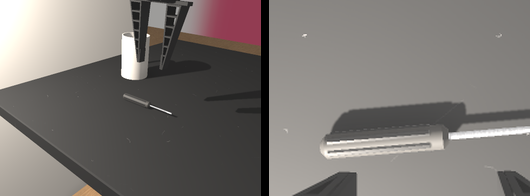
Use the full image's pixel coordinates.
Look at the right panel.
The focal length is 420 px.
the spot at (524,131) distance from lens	0.23 metres
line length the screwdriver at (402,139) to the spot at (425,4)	0.08 metres
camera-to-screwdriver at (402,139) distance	0.23 metres
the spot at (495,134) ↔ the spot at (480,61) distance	0.04 metres
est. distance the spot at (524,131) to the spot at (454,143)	0.04 metres
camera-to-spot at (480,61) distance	0.23 metres
